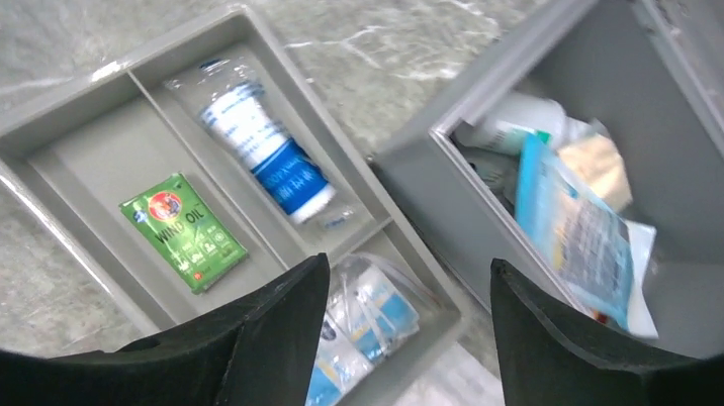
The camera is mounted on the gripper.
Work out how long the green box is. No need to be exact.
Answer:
6 cm
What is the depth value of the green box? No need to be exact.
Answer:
23 cm
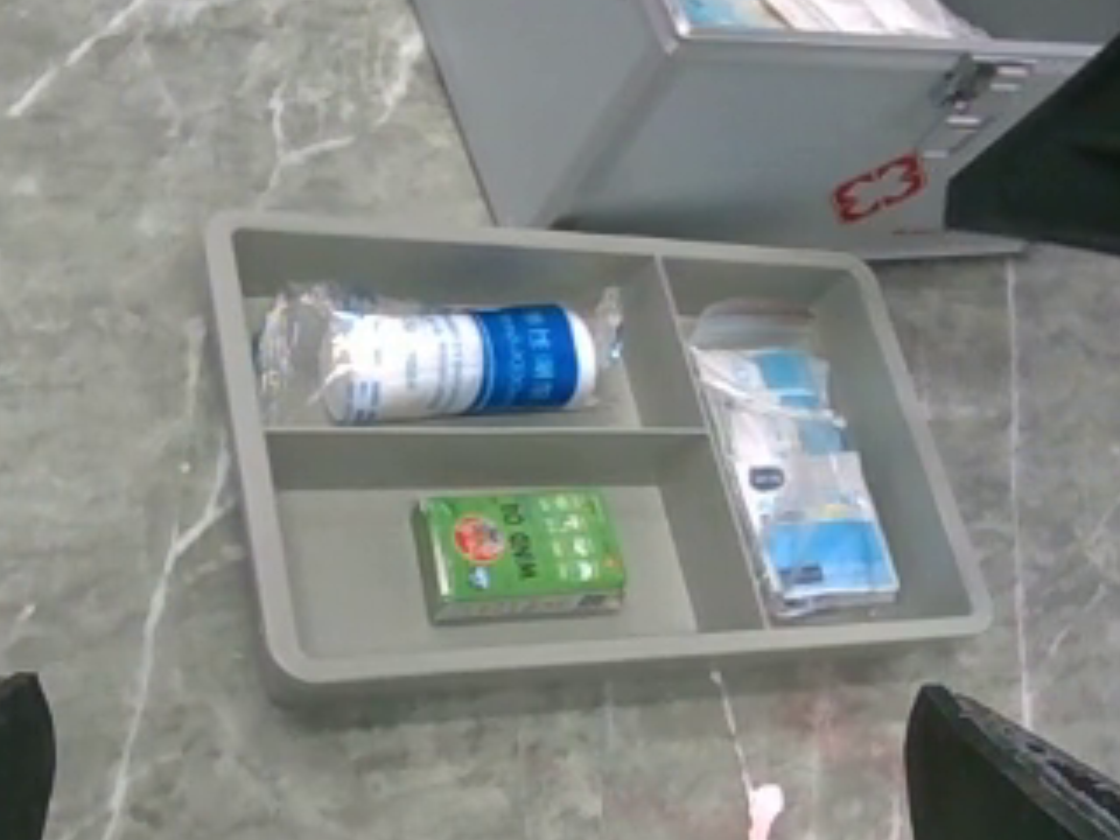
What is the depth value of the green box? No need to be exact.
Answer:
43 cm
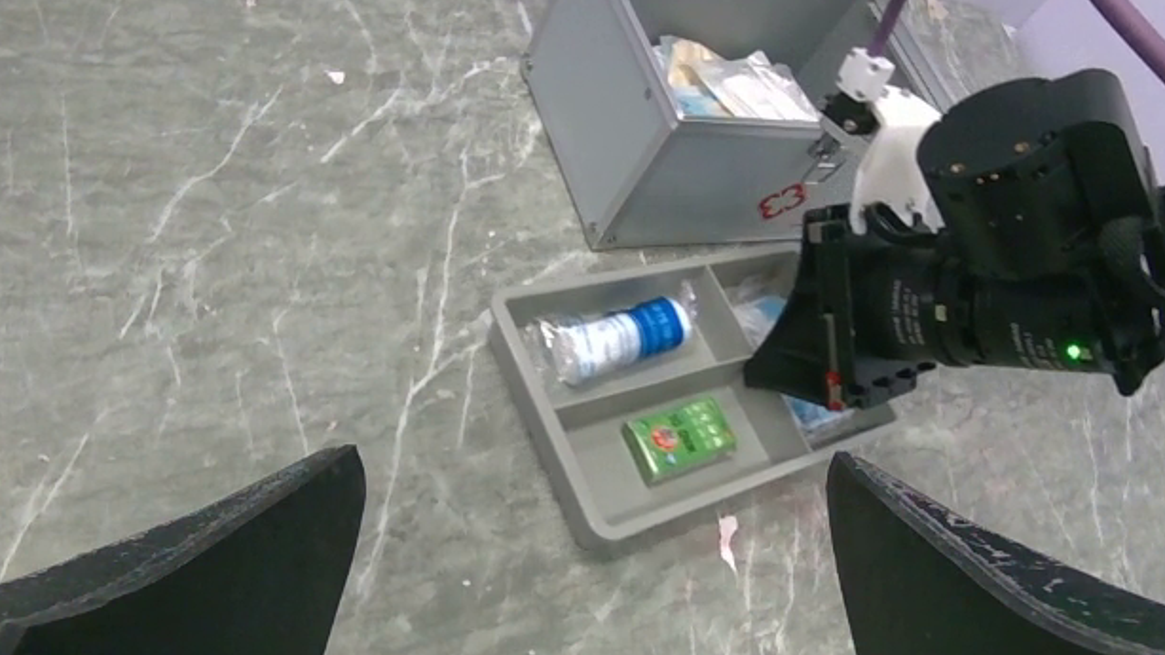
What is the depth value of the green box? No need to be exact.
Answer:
45 cm
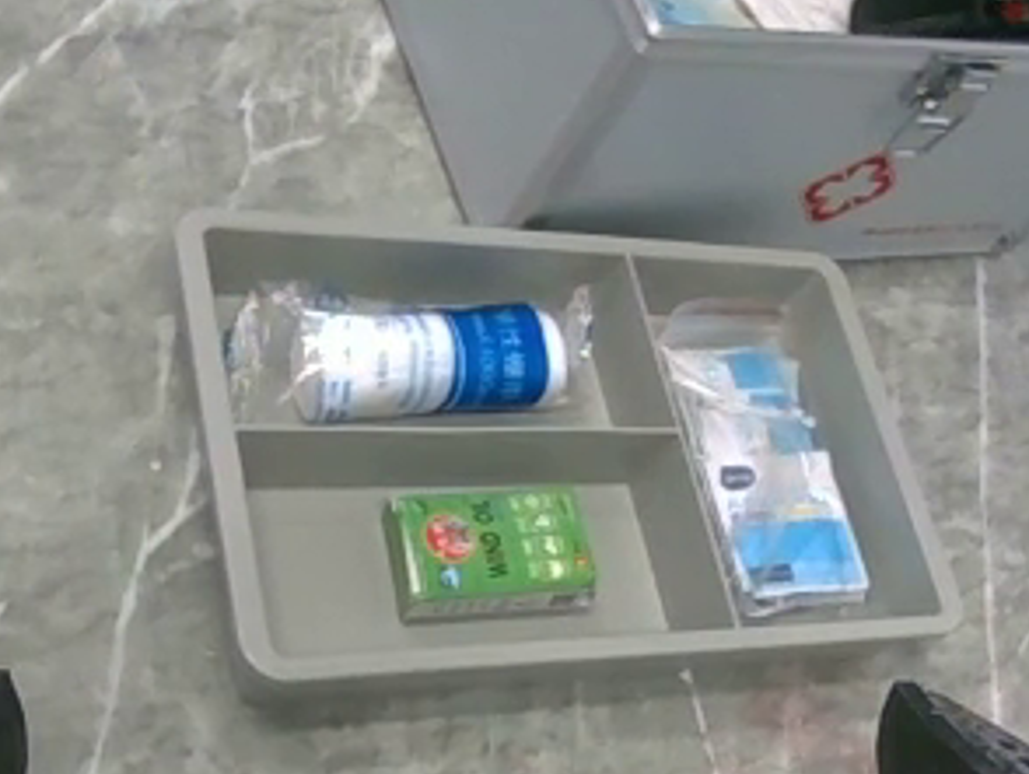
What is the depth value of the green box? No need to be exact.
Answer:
43 cm
